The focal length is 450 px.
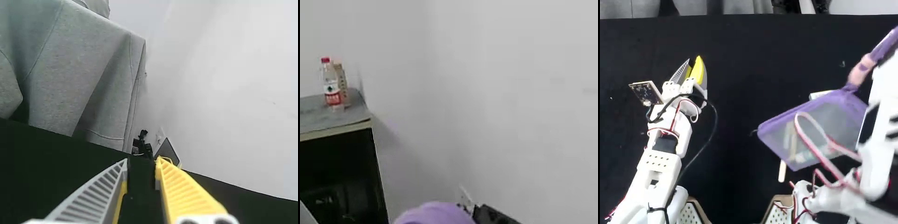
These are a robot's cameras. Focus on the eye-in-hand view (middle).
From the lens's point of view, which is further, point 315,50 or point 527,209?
point 315,50

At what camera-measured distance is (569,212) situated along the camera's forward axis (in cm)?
97.7

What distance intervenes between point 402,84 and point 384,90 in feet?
0.240

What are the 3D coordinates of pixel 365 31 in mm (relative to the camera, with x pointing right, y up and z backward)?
(-313, 306, -1759)

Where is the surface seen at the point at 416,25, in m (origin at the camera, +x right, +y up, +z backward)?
(-0.125, 0.332, -1.756)

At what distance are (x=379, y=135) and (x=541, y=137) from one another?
936mm

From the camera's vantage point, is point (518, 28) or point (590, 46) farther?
point (518, 28)

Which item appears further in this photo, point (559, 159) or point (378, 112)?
point (378, 112)

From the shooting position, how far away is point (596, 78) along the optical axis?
795 millimetres

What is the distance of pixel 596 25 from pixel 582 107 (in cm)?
16.7

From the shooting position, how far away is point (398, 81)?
1795 mm

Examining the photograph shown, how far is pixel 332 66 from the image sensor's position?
5.948 ft

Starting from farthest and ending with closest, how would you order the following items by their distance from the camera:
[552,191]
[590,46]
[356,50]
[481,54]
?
[356,50], [481,54], [552,191], [590,46]

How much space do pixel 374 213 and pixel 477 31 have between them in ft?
3.440

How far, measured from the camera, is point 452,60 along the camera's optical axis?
5.239 ft

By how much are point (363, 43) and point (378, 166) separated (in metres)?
0.497

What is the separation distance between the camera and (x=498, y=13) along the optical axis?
1.159m

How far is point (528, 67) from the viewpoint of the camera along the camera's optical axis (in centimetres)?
104.9

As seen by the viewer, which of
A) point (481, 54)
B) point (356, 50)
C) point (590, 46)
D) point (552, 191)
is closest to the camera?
point (590, 46)

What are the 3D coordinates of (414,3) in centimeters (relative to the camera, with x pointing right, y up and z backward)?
(-12.6, 41.0, -173.8)

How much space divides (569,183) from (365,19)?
1.104 meters

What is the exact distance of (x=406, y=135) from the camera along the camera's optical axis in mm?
1838

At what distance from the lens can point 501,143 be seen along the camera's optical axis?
129.4 cm
